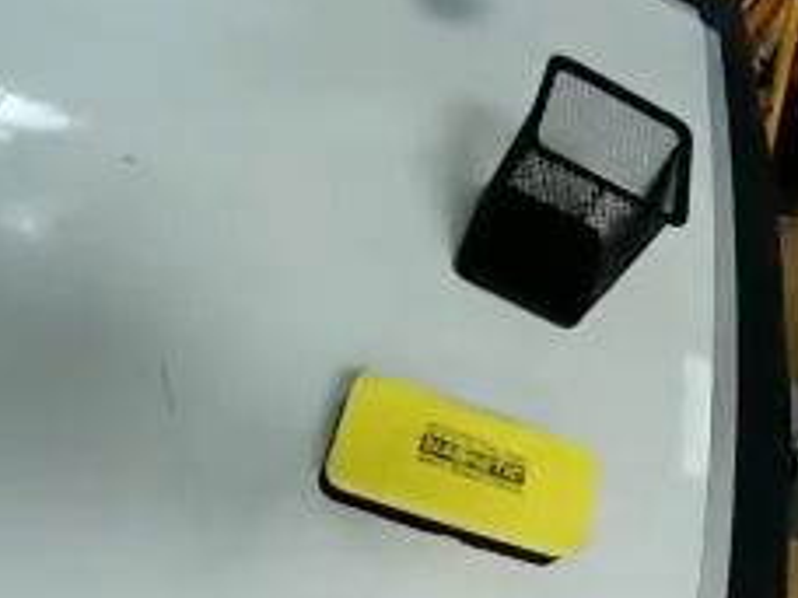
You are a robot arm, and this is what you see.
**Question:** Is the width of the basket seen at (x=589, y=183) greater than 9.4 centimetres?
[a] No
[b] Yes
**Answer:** a

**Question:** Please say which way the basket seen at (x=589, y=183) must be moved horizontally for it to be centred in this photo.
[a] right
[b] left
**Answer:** b

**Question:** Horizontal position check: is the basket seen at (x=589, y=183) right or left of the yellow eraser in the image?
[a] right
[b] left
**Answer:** a

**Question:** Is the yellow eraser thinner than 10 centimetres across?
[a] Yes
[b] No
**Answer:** a

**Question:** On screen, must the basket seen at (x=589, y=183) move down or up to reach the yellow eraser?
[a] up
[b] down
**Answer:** b

